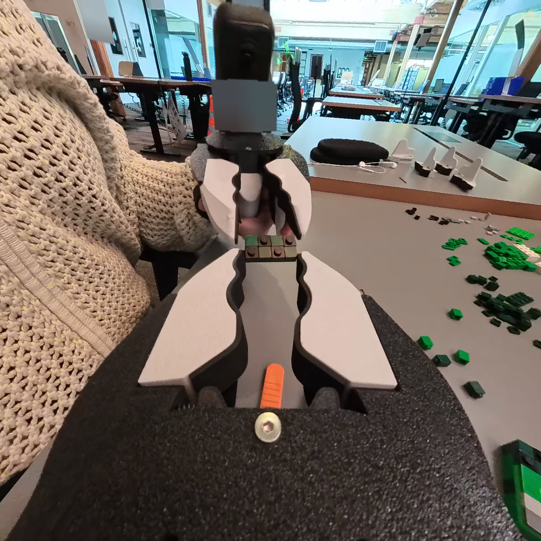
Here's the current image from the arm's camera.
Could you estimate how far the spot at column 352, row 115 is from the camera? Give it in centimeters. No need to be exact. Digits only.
241
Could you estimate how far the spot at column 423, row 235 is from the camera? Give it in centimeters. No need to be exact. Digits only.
39
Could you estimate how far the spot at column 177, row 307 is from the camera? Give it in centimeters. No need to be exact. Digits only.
9
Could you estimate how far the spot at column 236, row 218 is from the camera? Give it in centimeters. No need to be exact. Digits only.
15
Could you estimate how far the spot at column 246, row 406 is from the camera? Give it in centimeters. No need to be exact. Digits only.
18
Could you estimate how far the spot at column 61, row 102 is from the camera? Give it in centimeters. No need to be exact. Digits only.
18
